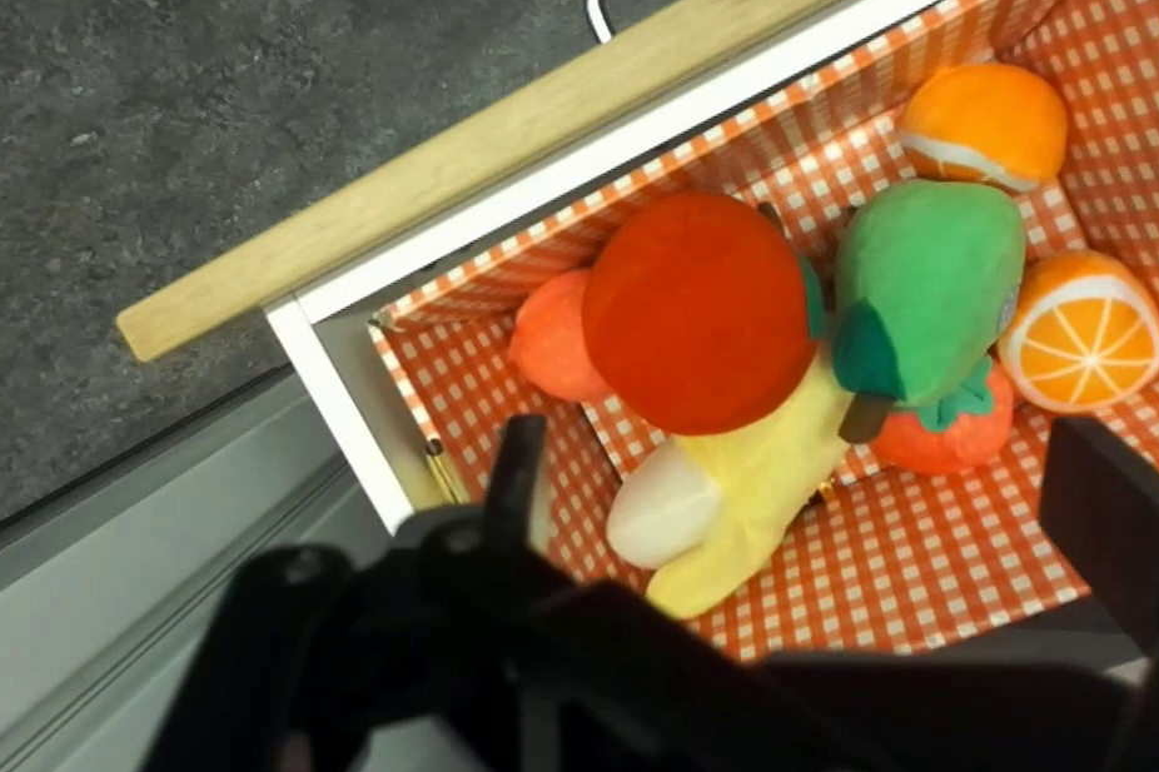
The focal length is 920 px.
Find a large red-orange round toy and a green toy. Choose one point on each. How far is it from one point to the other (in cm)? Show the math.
Large red-orange round toy: at (696, 299), depth: about 28.8 cm
Green toy: at (930, 249), depth: about 30.3 cm
Offset in the image plane: about 8.0 cm
Depth offset = 30.3 - 28.8 = 1.5 cm
Total distance = sqrt(offset in the image plane^2 + depth offset^2) = sqrt(8.0^2 + 1.5^2) = 8.1 cm
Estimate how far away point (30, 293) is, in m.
1.315
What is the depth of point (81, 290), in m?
1.299
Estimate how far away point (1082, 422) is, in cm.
14.9
